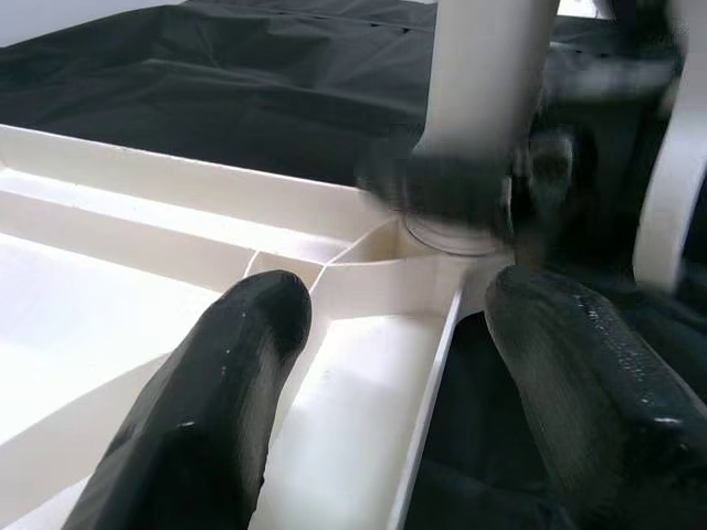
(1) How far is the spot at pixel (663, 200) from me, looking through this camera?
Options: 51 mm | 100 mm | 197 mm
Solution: 100 mm
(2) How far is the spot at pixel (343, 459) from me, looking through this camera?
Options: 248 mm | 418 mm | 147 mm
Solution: 147 mm
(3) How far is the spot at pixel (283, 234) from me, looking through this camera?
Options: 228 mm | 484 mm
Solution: 228 mm
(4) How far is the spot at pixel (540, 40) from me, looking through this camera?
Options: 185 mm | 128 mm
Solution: 128 mm
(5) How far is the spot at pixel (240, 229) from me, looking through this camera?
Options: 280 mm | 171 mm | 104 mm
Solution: 280 mm
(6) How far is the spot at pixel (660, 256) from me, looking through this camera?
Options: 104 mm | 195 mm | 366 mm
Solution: 104 mm
